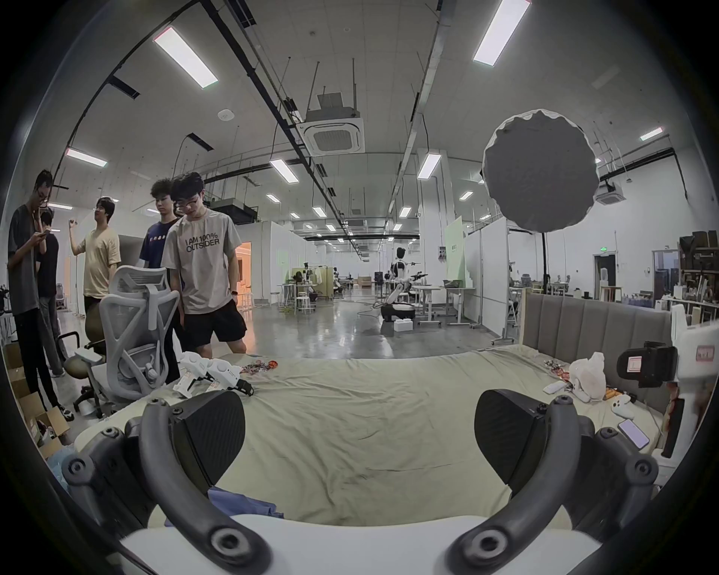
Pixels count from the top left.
Query: How much distance separates the camera from pixel column 319, row 247?
Result: Roughly 7.65 m.
Query: How far back from the lens is pixel column 415, row 118?
Result: Roughly 3.41 m.
Query: is pixel column 395, row 400 further away than 0.33 m from cam
Result: Yes.
